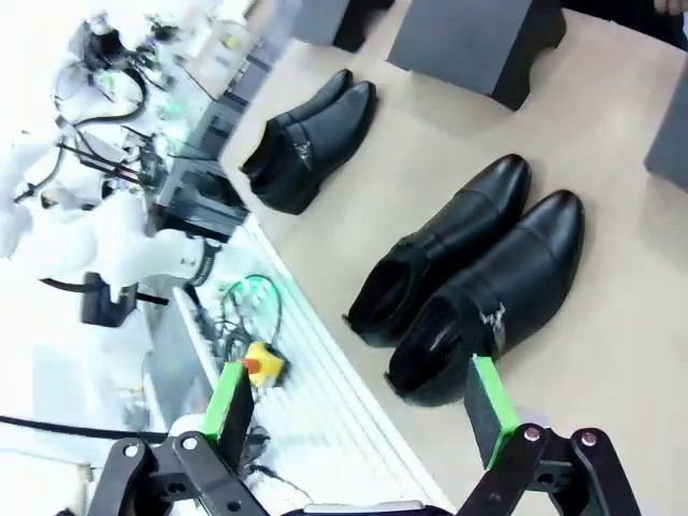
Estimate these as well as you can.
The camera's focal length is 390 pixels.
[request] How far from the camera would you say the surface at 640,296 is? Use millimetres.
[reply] 296 millimetres
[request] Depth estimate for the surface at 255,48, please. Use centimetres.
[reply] 145.4 centimetres
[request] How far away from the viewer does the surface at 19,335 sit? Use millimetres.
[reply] 1974 millimetres
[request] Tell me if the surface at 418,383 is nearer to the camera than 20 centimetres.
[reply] no
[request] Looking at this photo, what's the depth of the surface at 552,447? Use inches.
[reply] 4.0 inches
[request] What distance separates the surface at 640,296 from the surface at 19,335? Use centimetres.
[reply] 305.5 centimetres
